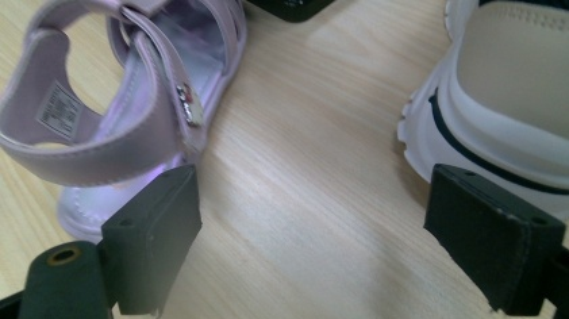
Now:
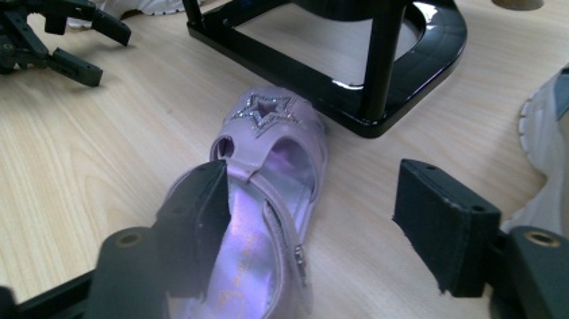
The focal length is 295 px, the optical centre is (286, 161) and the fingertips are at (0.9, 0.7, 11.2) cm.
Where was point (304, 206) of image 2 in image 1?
[215, 79]
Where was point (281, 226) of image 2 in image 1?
[161, 58]
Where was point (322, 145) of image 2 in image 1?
[238, 21]
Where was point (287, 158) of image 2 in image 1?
[201, 37]
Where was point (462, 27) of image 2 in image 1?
out of view
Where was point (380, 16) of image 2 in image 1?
out of view
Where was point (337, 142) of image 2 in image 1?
[260, 27]
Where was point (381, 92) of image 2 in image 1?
out of view
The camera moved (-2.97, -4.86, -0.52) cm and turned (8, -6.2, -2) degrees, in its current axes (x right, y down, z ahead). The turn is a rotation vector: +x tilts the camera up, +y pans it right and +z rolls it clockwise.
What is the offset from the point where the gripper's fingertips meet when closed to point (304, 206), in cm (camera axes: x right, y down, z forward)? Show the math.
In image 1: (215, 79)
Lens distortion: small
Without the rotation = (215, 79) rotated by (-8, 6.2, 2) degrees = (252, 121)
Parallax in y = 121 - 206 = -85 px
Pixels from centre = 121 - 161 = -40 px
Depth = (focal length * move down - pixels from centre * move ahead) / parallax = (295 * (-4.86) - (-40) * (-0.52)) / (-85) = (-1433.7 - 20.8) / (-85) = -1454.5 / (-85) = 17.1 cm
Right of the camera = (x - centre x) * depth / focal length = (304 - 286) * 17.1 / 295 = 1.0 cm
Down from the camera = (y - centre y) * depth / focal length = (206 - 161) * 17.1 / 295 = 2.6 cm
Offset = (right, down, depth) - fingertips = (1.0, 2.6, 17.1) - (0.9, 0.7, 11.2) = (0.1, 1.9, 5.9) cm
Between the fingers? no
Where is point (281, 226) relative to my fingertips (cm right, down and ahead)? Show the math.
In image 1: (161, 58)
Lens distortion: small
Without the rotation = (161, 58) rotated by (-8, 6.2, 2) degrees = (204, 102)
Parallax in y = 102 - 226 = -124 px
Pixels from centre = 102 - 161 = -59 px
Depth = (focal length * move down - pixels from centre * move ahead) / parallax = (295 * (-4.86) - (-59) * (-0.52)) / (-124) = (-1433.7 - 30.68) / (-124) = -1464.38 / (-124) = 11.8 cm
Right of the camera = (x - centre x) * depth / focal length = (281 - 286) * 11.8 / 295 = -0.2 cm
Down from the camera = (y - centre y) * depth / focal length = (226 - 161) * 11.8 / 295 = 2.6 cm
Offset = (right, down, depth) - fingertips = (-0.2, 2.6, 11.8) - (0.9, 0.7, 11.2) = (-1.1, 1.9, 0.6) cm
Between the fingers? no
